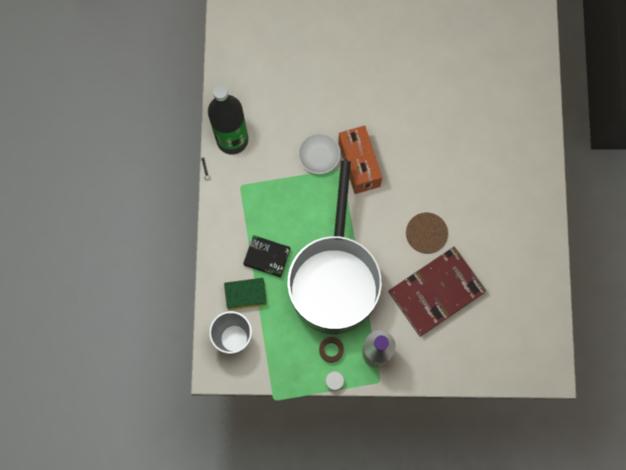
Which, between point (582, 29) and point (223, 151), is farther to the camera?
point (582, 29)

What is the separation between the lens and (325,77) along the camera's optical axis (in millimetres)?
2406

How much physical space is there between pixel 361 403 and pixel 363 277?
0.71 meters

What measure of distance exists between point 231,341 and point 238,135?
456 millimetres

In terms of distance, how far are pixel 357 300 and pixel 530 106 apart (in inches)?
24.34

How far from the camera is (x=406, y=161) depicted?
235.6 cm

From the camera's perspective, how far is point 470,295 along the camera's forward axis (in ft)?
7.40

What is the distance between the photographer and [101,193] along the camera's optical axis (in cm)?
303.8

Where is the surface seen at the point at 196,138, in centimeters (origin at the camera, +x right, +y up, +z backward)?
(-35.2, 29.3, -307.7)

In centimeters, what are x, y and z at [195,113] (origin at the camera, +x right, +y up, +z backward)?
(-35.9, 36.8, -309.5)

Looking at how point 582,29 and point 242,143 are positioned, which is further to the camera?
point 582,29

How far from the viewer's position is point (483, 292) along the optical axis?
7.485 ft

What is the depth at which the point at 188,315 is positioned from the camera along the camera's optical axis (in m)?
2.95

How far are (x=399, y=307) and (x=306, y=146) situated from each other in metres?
0.43

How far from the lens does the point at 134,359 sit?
2921 mm

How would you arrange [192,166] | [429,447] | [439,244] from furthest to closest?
[192,166], [429,447], [439,244]

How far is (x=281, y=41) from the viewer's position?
7.965 ft
